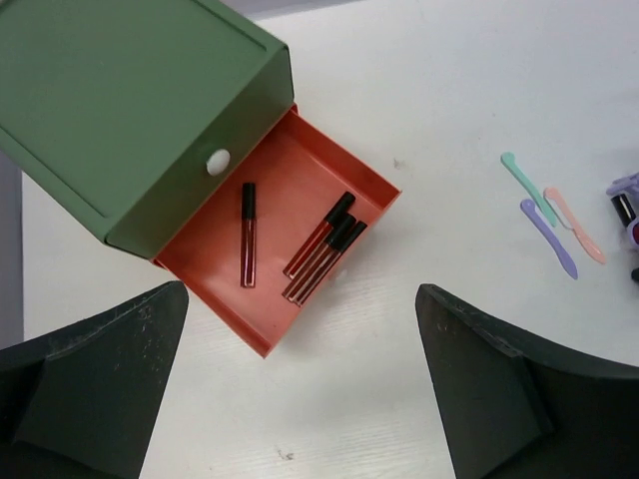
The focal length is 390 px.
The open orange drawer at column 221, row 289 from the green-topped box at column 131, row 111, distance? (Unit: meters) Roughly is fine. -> 0.18
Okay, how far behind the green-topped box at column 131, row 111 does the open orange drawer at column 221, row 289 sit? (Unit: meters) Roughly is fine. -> 0.11
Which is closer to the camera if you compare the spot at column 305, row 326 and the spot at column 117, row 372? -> spot at column 117, row 372
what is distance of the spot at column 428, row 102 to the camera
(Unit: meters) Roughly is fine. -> 0.50
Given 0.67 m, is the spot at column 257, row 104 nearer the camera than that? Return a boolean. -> True
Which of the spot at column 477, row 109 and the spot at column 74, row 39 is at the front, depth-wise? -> spot at column 74, row 39
